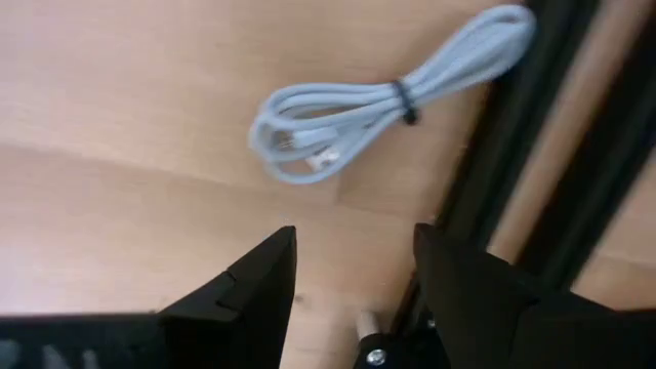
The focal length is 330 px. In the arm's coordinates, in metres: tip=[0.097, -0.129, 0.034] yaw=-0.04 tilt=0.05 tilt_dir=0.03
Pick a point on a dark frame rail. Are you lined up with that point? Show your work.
Dark frame rail: pixel (513, 163)
Spot straight below the gripper: (344, 187)
Offset right in the image ≈ 0.076 m
Offset up in the image ≈ 0.013 m
Image right, in the arm's axes = (cos(yaw), sin(yaw)) = (cos(-0.04), sin(-0.04)) = (0.999, -0.040)
Image up, in the arm's axes = (-sin(yaw), cos(yaw)) = (0.040, 0.999)
Move = offset right · image right + offset up · image up = 0.076 · (0.999, -0.040) + 0.013 · (0.040, 0.999) = (0.076, 0.010) m
New position = tip + move = (0.097, -0.129) + (0.076, 0.010) = (0.173, -0.119) m
Distance to move = √(0.076² + 0.010²) = 0.077 m
Lined up (within 0.02 m)? 0.077 ≥ 0.02, so no
